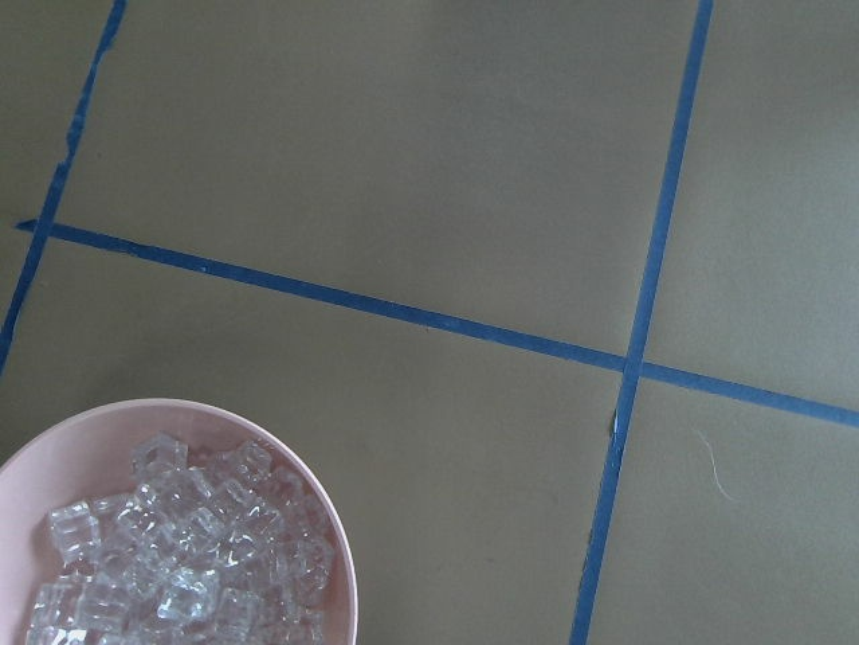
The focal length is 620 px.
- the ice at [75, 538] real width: 2.4 cm.
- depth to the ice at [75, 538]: 34.6 cm.
